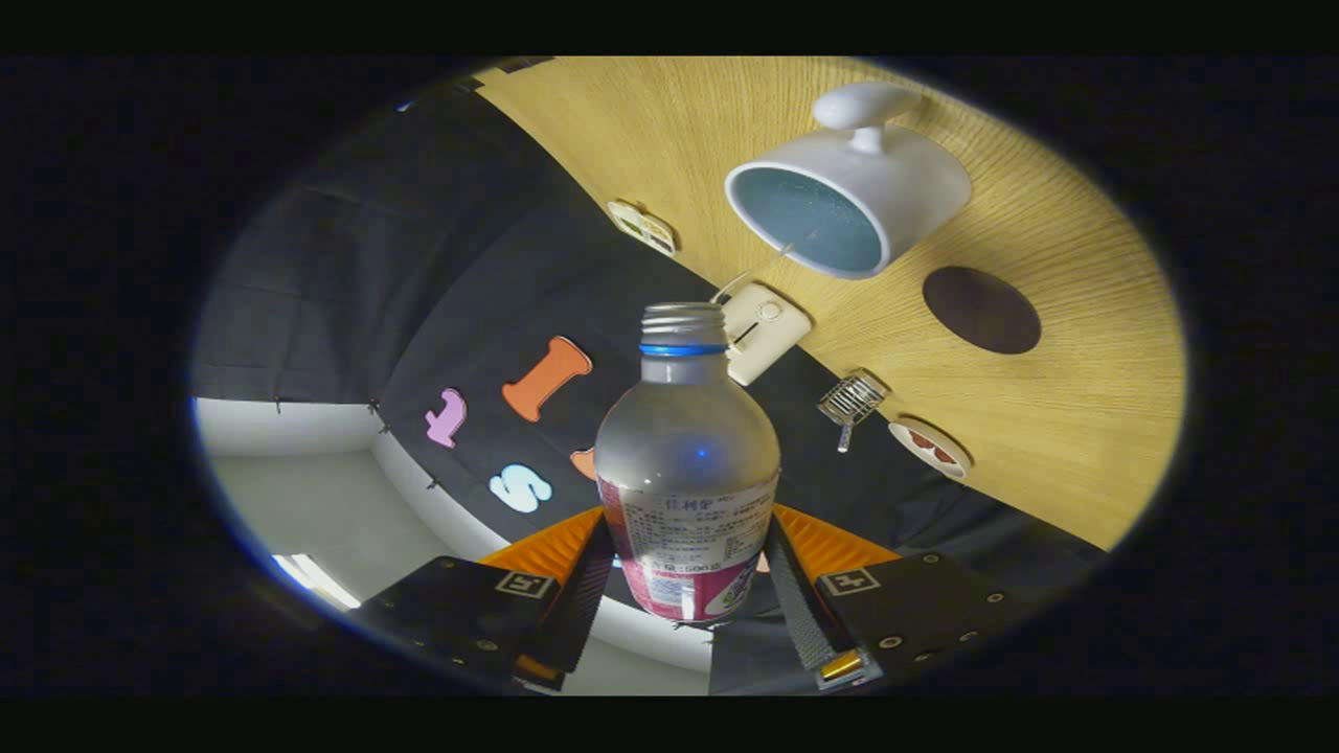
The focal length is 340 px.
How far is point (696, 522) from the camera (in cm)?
9.7
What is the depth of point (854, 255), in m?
0.108
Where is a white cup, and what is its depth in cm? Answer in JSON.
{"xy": [848, 195], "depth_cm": 7.2}
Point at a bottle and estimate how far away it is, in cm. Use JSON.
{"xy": [685, 440], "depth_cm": 9.6}
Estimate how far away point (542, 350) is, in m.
0.750
